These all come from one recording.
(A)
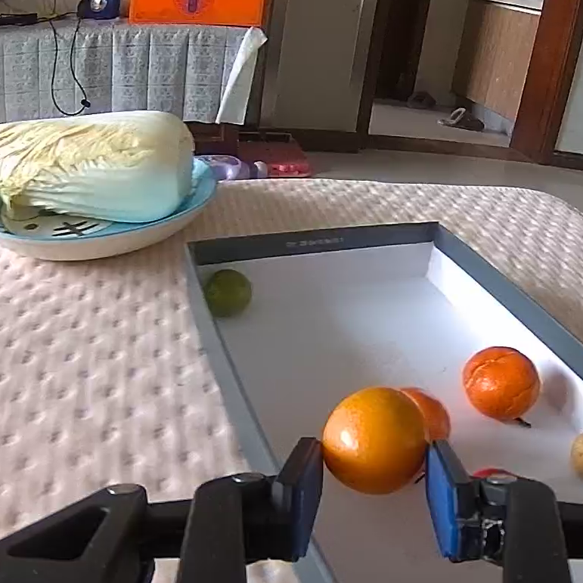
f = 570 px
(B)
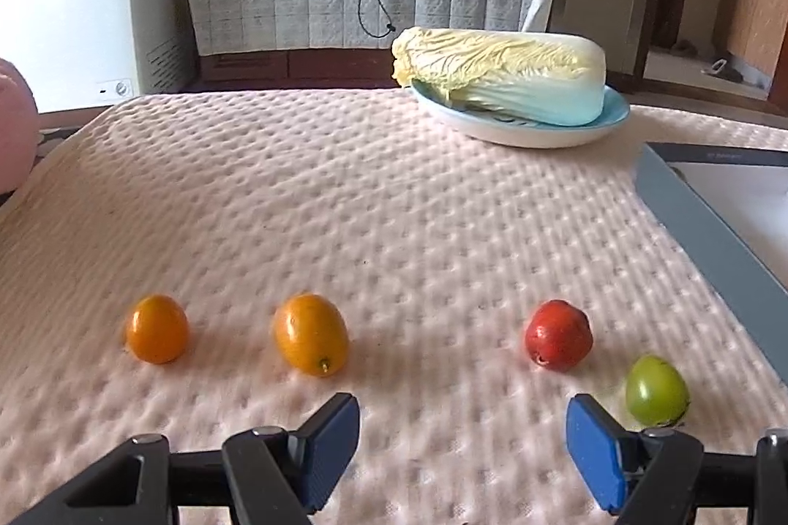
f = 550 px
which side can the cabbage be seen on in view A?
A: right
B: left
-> B
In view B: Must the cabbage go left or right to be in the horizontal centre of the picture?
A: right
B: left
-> B
